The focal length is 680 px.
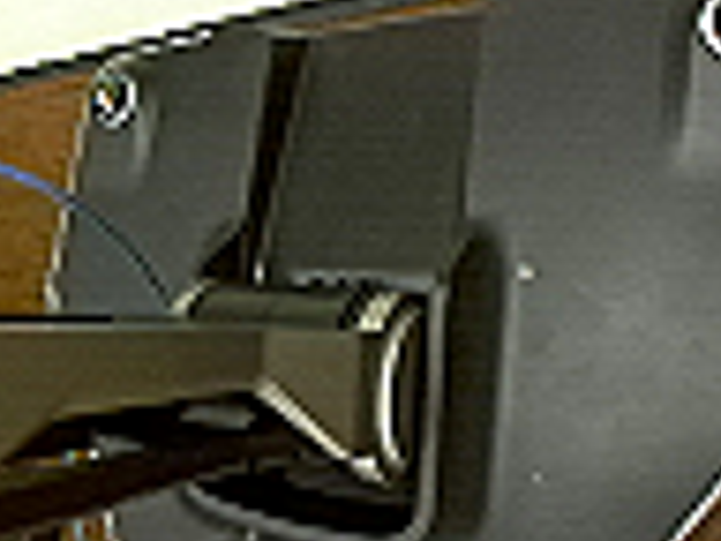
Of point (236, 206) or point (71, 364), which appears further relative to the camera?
point (236, 206)

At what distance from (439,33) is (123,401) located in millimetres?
435

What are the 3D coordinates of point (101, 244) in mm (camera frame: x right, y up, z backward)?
(-248, 25, -649)

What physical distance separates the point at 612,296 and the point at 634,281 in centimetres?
1.6

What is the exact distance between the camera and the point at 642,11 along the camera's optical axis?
44.9cm

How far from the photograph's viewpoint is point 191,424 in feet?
1.109

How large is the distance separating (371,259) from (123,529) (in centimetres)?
29.7

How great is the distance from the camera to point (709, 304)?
40.7 centimetres

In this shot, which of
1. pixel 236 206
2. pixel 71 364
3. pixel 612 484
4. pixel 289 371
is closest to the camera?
pixel 71 364

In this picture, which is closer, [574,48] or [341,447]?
[341,447]

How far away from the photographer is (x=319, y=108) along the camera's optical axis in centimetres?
60.7

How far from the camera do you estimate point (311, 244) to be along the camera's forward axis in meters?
0.573

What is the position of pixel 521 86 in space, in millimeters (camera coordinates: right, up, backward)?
(113, 129, -477)

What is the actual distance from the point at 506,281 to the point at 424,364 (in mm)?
84

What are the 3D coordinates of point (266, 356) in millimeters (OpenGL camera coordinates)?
(-46, -42, -331)

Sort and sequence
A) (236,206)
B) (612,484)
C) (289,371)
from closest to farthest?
(289,371) < (612,484) < (236,206)

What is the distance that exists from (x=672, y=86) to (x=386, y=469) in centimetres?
30.1

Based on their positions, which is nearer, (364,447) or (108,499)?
(108,499)

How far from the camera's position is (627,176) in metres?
0.439

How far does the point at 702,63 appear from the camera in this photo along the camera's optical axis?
0.427 metres

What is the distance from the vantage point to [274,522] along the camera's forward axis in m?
0.487

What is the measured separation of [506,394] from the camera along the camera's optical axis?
0.442 meters

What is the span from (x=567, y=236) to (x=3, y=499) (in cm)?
35.2
